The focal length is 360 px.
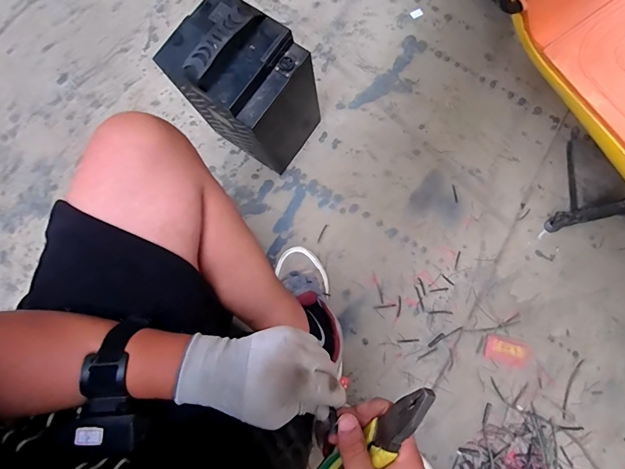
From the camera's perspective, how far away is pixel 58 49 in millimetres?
855

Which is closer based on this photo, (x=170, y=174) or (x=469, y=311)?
(x=170, y=174)

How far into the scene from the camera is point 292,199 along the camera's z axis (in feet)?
2.541

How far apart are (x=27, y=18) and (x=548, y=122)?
1.202 metres

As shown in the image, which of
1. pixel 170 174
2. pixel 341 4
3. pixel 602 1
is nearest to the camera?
pixel 170 174

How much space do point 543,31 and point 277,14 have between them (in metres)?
0.576

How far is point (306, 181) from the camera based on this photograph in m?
0.777

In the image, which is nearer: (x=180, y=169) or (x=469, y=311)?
(x=180, y=169)

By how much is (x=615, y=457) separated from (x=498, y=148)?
636 mm

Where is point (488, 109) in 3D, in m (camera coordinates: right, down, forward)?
(0.391, -0.276, 0.760)

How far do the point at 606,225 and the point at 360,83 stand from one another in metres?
0.604

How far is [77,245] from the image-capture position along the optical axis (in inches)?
16.95

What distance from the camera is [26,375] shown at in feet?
1.125

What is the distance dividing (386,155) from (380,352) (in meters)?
0.412

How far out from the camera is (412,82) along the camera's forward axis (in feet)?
2.557

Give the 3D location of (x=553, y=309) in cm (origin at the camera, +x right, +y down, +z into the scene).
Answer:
(48.4, 15.0, 69.2)

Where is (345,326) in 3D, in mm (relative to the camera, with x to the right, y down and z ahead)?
(70, 183, 732)

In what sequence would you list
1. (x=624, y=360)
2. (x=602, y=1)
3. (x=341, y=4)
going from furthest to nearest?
(x=341, y=4)
(x=624, y=360)
(x=602, y=1)

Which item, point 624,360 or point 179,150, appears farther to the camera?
point 624,360

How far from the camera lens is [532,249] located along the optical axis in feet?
2.348

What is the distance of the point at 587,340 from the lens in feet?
2.214

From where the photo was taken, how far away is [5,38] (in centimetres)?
86.1

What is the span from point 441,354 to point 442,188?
13.28 inches
